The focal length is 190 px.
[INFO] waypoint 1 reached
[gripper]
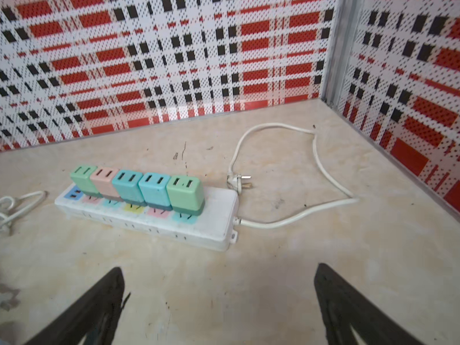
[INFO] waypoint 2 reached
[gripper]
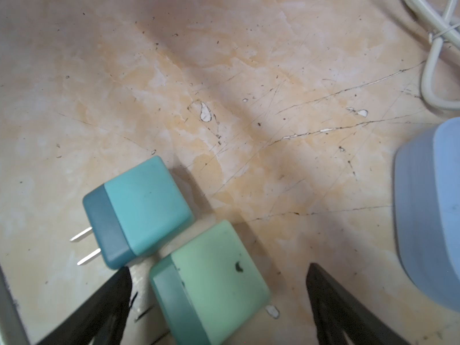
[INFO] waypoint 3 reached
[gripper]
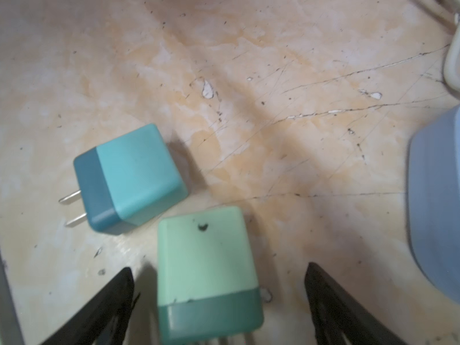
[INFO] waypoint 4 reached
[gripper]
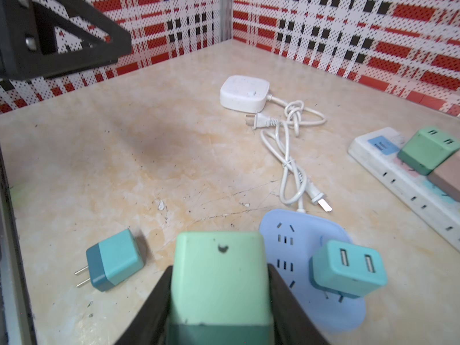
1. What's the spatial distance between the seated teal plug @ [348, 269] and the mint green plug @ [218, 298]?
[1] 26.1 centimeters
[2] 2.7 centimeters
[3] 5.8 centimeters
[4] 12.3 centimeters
[4]
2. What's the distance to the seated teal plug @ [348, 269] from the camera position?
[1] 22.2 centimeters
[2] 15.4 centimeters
[2]
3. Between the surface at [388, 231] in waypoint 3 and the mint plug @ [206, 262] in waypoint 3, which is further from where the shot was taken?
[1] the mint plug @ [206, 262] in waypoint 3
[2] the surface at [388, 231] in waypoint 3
[2]
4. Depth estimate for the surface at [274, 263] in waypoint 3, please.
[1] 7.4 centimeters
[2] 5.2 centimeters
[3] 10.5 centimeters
[3]
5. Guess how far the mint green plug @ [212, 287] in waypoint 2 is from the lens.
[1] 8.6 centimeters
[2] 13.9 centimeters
[1]
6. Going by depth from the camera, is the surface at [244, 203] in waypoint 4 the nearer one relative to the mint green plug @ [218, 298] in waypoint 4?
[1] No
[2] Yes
[1]
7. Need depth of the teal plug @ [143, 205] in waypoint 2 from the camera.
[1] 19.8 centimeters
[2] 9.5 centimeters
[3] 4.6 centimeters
[2]
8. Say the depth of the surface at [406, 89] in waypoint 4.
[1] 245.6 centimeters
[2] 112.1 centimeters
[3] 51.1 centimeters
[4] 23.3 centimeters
[3]
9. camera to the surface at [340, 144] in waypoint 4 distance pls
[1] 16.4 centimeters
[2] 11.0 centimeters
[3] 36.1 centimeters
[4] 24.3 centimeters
[3]
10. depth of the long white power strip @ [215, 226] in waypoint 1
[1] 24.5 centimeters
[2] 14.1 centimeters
[1]
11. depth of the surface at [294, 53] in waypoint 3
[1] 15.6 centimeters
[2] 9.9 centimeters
[1]
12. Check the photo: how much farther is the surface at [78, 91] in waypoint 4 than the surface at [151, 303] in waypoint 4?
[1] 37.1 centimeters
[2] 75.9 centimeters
[1]
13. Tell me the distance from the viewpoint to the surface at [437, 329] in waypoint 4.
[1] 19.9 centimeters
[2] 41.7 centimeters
[1]
